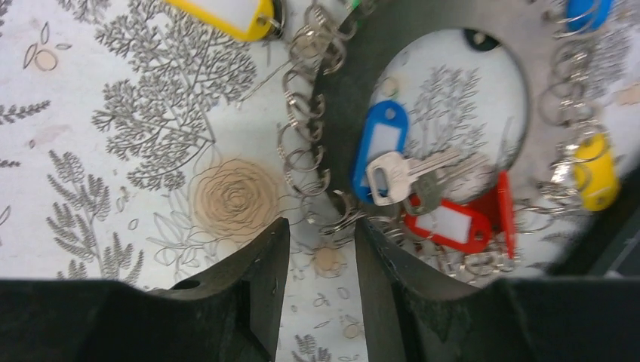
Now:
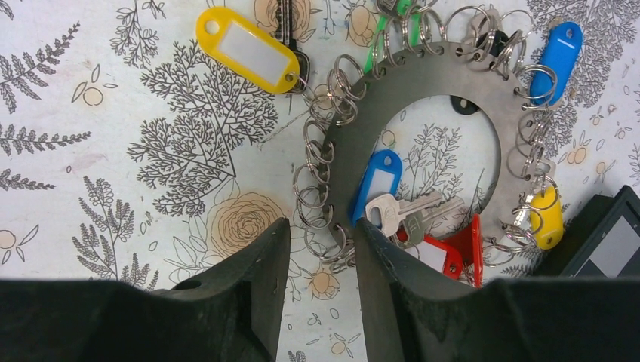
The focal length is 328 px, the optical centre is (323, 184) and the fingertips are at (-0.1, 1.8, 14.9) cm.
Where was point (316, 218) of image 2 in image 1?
[311, 185]
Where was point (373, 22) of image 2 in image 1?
out of view
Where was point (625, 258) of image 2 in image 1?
out of view
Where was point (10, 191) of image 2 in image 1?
out of view
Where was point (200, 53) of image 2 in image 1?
[158, 1]
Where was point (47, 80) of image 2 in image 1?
out of view
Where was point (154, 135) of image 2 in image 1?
[118, 100]
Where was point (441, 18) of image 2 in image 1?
out of view
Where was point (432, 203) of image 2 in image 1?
[449, 161]
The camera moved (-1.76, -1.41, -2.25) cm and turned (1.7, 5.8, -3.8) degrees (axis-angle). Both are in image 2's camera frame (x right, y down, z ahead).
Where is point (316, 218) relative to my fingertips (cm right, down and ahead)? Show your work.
Same point in image 1: (311, 185)
Lens distortion: small
With the camera's turn undone = (311, 185) rotated by (-1.7, -5.8, 3.8) degrees = (277, 193)
Disparity in x = 277 - 316 = -39 px
Pixels from centre = 277 - 323 = -46 px
Depth = (focal length · move right - pixels from centre · move ahead) / disparity = (328 · (-1.76) - (-46) · (-2.25)) / (-39) = (-577.28 - 103.5) / (-39) = -680.78 / (-39) = 17.5 cm
Right of the camera = (x - centre x) · depth / focal length = (316 - 323) · 17.5 / 328 = -0.4 cm
Down from the camera = (y - centre y) · depth / focal length = (218 - 184) · 17.5 / 328 = 1.8 cm
Offset = (right, down, depth) - fingertips = (-0.4, 1.8, 17.5) - (-0.1, 1.8, 14.9) = (-0.3, 0.0, 2.6) cm
Between the fingers? no
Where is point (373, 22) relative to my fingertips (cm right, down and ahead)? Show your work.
Same point in image 1: out of view, so can't triangulate
Depth ≈ 16.1 cm
Right of the camera ≈ 2.5 cm
Down from the camera ≈ -8.1 cm
Offset = (right, down, depth) - fingertips = (2.5, -8.1, 16.1) - (-0.1, 1.8, 14.9) = (2.6, -9.9, 1.2) cm
Between the fingers? no
